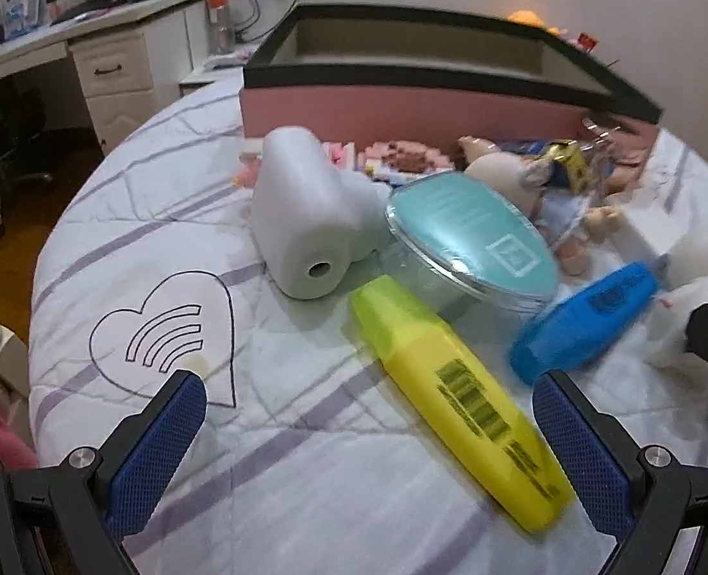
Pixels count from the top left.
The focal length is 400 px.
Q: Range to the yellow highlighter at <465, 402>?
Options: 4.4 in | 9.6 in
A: 4.4 in
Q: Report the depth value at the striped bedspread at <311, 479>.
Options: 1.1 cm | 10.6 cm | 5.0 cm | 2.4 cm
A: 10.6 cm
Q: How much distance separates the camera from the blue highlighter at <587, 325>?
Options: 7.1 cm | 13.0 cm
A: 13.0 cm
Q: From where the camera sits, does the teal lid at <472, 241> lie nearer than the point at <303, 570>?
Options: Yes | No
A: No
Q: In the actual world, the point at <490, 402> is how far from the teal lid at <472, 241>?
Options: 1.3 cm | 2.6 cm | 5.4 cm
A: 5.4 cm
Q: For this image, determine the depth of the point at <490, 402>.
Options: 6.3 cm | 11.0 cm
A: 11.0 cm
